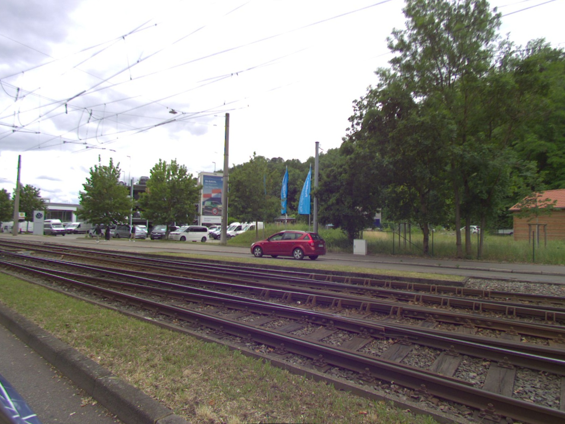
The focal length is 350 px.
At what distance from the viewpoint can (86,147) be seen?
19154 millimetres

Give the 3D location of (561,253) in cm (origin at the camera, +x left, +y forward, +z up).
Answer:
(-1421, 1809, -205)

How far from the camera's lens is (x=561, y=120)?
56236 millimetres

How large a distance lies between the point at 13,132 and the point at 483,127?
2207 centimetres

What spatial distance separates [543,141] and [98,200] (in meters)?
55.9

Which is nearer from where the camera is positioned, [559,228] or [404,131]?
[404,131]

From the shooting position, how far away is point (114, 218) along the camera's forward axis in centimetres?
4209

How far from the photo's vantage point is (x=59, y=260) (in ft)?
50.9

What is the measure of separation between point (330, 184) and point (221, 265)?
40.3ft

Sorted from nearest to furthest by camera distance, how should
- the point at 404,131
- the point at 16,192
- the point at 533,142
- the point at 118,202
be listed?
the point at 404,131, the point at 118,202, the point at 533,142, the point at 16,192

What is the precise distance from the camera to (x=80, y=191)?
43.4 meters

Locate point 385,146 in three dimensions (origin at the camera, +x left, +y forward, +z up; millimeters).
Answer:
(-5597, 19121, 3468)

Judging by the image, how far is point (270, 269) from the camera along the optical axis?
521 inches

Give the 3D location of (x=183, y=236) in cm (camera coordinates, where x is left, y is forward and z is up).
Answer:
(1124, 3984, -270)

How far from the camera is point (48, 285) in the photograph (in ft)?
30.3

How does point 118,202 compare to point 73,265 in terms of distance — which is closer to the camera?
point 73,265

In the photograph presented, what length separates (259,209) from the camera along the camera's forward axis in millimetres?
30260

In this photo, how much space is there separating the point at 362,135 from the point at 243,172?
39.7 feet

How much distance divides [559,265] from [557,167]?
131ft

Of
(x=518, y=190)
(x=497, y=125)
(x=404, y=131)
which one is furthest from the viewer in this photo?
(x=518, y=190)

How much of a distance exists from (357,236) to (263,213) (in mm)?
7940

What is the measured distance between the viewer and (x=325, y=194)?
24456mm

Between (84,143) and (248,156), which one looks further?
(248,156)
